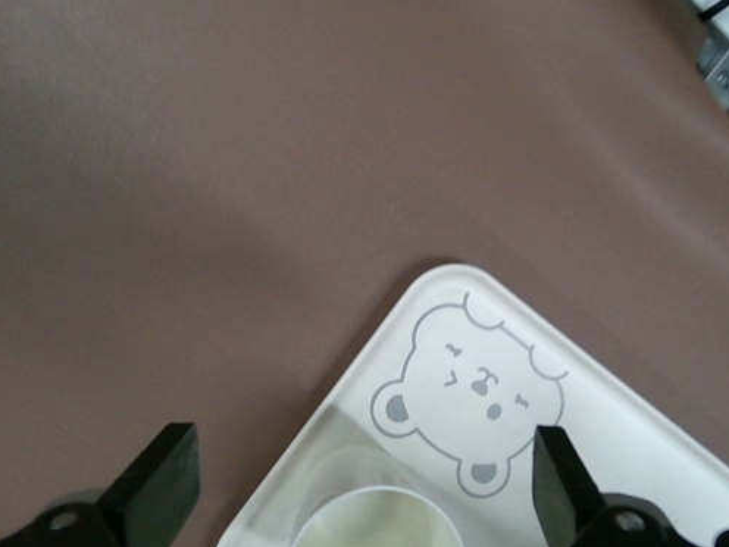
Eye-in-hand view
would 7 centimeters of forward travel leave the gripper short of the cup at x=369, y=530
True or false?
True.

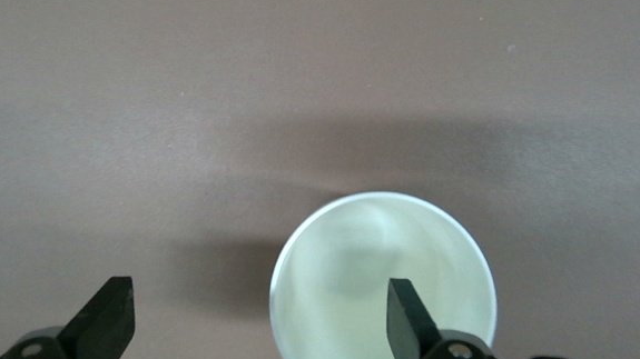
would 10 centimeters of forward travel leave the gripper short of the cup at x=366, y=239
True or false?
False.

